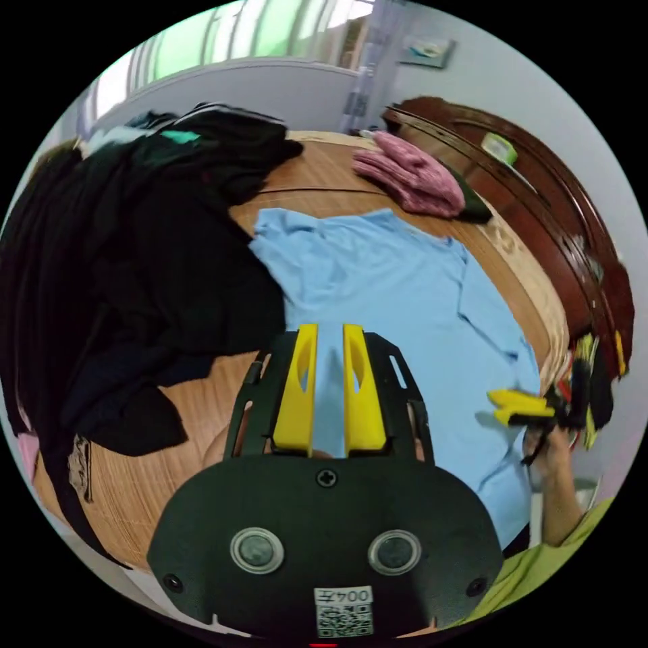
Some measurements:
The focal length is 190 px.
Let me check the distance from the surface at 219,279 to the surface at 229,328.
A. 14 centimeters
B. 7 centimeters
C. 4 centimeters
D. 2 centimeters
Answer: B
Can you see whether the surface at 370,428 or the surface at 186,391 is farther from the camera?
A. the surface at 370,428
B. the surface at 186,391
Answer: B
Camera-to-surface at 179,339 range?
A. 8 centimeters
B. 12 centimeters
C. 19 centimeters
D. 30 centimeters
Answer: C
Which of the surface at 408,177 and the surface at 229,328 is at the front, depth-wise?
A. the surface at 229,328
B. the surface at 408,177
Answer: A
